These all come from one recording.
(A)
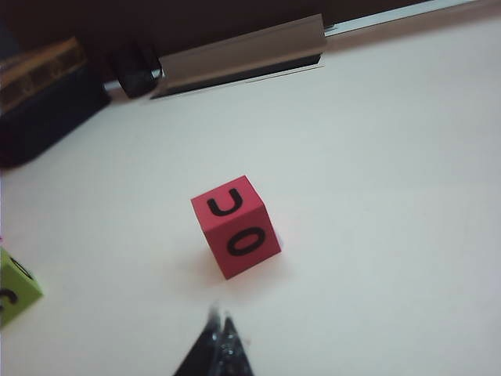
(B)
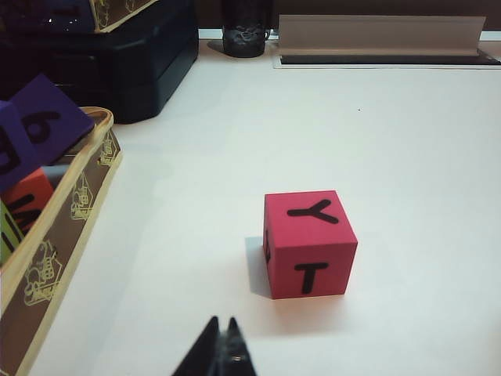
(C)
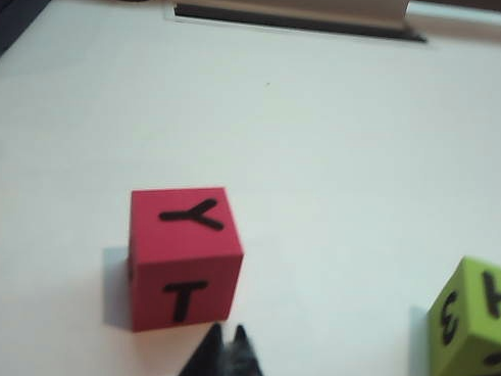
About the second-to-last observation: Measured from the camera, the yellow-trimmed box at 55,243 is 24 centimeters away.
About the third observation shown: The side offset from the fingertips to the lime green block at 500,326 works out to 12 centimeters to the right.
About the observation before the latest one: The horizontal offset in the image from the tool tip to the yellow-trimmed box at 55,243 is 13 centimeters to the left.
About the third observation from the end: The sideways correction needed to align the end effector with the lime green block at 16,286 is 22 centimeters to the left.
